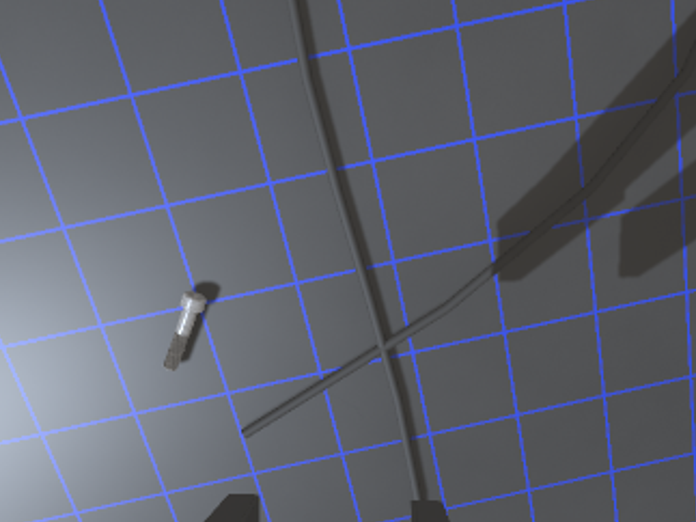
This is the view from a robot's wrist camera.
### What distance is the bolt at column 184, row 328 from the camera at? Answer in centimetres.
16.1 centimetres

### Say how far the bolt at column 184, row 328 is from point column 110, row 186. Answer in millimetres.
41 millimetres

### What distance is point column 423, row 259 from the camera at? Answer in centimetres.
16.2 centimetres

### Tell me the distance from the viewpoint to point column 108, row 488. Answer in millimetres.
176 millimetres

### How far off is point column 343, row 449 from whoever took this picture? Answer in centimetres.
17.3 centimetres

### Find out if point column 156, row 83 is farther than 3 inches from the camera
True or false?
True

